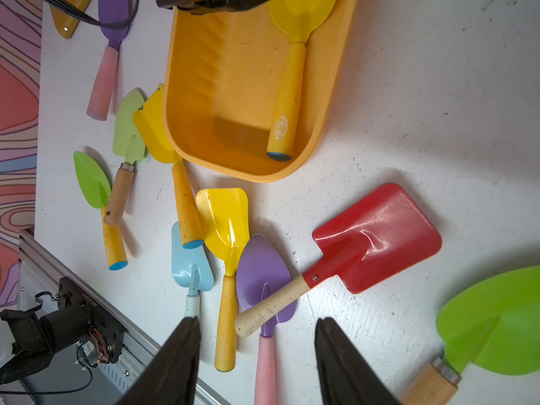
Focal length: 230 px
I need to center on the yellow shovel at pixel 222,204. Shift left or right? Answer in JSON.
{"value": "left"}
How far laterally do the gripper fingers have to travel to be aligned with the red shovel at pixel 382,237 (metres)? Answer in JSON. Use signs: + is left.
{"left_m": -0.106}
